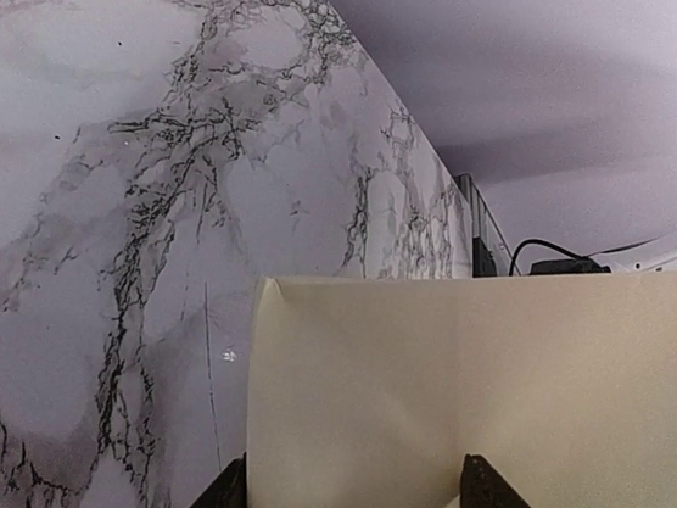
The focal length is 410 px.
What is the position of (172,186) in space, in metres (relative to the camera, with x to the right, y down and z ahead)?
(-0.074, -0.030, 0.172)

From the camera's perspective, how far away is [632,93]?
1.385 ft

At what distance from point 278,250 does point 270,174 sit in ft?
0.15

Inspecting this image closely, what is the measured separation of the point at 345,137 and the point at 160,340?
0.22 m

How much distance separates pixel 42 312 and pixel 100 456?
0.05 metres

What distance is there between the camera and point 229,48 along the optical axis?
0.23 m

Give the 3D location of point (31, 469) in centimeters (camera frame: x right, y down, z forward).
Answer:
(-9.9, 6.7, 9.3)

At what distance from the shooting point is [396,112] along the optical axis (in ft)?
1.36

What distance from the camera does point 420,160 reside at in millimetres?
427

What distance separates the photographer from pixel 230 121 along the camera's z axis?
0.21m

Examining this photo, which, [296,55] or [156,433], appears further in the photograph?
[296,55]

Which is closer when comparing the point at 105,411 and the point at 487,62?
the point at 105,411

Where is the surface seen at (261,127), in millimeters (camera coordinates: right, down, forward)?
(-46, -74, 232)

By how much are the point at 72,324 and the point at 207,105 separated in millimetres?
132

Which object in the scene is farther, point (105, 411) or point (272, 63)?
point (272, 63)

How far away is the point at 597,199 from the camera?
56.9 centimetres

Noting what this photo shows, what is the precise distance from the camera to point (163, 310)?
154 mm

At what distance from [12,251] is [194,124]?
11.0cm

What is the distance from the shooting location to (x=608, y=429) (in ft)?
0.32

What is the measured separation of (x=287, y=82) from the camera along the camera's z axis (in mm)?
266

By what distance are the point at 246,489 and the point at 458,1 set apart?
1.615 ft

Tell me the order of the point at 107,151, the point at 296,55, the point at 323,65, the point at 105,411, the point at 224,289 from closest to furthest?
the point at 105,411
the point at 107,151
the point at 224,289
the point at 296,55
the point at 323,65

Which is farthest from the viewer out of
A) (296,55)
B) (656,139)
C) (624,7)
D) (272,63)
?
(656,139)
